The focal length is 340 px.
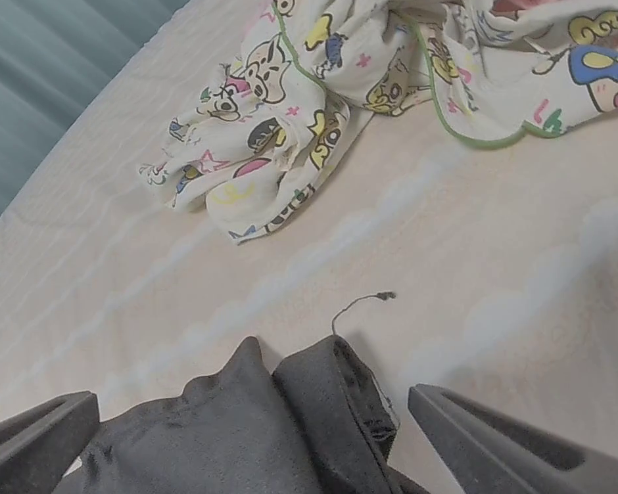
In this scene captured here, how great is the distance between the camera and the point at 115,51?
3.612ft

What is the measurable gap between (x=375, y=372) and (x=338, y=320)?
29 mm

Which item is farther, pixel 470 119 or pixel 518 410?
pixel 470 119

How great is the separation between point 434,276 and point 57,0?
152.6cm

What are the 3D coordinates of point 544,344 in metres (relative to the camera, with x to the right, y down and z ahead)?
(0.085, 0.035, 0.111)

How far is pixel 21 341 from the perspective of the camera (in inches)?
13.74

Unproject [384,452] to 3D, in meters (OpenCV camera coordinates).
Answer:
(0.030, 0.077, 0.119)

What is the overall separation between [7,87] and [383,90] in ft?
5.340

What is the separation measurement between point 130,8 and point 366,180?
138.6 cm

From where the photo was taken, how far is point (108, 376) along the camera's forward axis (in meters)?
0.220

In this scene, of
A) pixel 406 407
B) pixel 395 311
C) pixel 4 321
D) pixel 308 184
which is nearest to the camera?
pixel 406 407

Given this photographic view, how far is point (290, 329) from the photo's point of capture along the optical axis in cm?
16.7

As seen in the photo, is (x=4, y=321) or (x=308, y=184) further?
(x=4, y=321)

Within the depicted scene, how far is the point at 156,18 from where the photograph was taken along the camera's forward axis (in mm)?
1076

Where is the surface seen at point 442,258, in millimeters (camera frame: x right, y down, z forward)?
(57, 5, 146)

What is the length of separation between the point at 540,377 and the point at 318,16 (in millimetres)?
193

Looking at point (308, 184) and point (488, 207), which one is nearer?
point (488, 207)

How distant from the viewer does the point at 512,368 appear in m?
0.113

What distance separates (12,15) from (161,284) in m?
1.465

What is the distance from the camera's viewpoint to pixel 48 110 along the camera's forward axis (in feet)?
3.718

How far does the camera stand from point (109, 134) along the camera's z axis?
544 millimetres

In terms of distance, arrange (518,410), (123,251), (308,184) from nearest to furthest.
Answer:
(518,410)
(308,184)
(123,251)

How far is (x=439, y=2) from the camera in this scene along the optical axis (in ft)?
0.485
